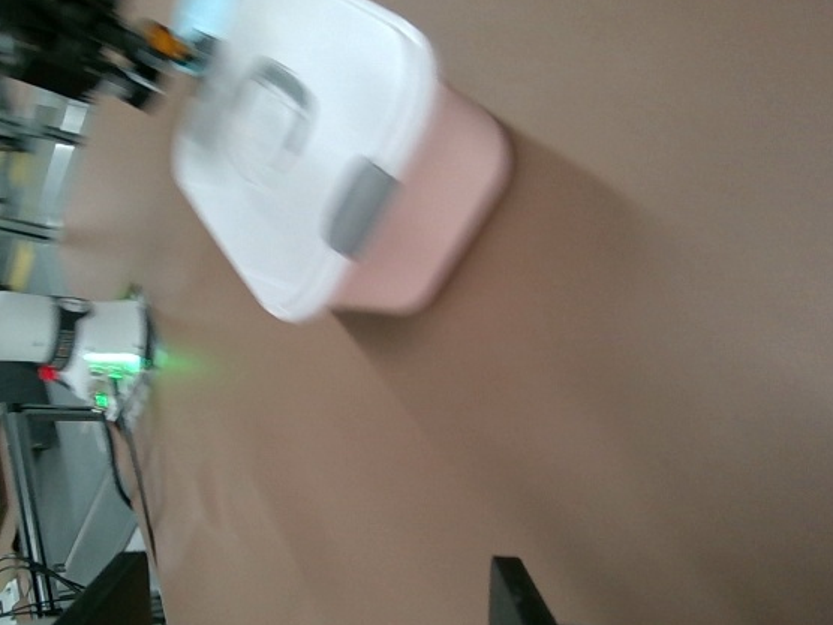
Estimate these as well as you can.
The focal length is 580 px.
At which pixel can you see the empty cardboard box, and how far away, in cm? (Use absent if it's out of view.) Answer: absent
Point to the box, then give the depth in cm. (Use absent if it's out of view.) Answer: (330, 191), 42.3 cm
